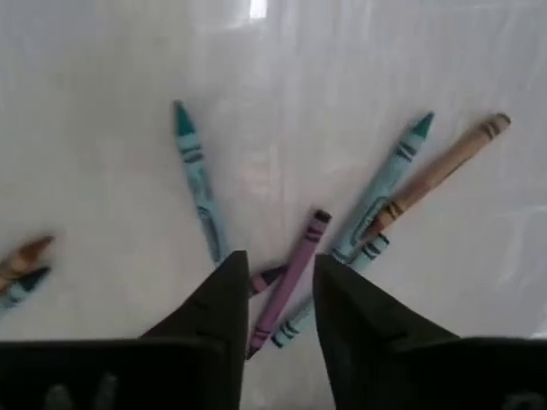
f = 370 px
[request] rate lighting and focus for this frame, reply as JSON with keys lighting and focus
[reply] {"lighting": "dim, with a small bright glare at the top", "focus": "somewhat soft"}
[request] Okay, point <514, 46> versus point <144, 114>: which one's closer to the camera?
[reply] Point <144, 114>
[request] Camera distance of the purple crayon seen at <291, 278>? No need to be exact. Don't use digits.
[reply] One hundred ninety millimetres
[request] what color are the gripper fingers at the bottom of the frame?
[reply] black
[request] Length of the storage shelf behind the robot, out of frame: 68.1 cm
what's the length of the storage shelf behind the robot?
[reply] The storage shelf behind the robot is 68.1 cm long.
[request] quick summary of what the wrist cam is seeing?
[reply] A dark two-finger gripper is over a pale surface with several crayons scattered on it.
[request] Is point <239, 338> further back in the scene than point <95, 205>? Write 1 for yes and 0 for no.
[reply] 0
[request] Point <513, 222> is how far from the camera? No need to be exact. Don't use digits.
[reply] Two hundred twenty-eight millimetres
